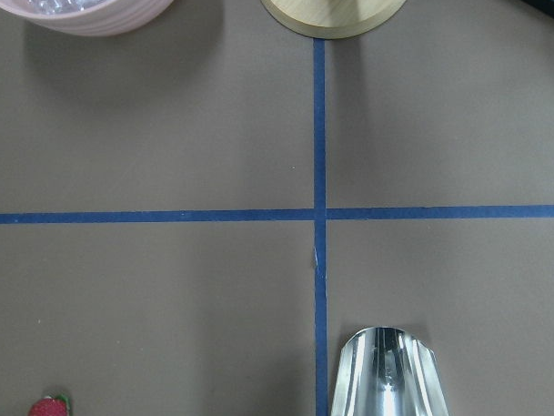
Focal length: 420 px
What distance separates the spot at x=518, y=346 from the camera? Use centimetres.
33.2
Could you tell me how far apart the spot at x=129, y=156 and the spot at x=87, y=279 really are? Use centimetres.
11.9
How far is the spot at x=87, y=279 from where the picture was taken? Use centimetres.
38.7
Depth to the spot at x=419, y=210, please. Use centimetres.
35.2
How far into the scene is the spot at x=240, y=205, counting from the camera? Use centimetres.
37.4
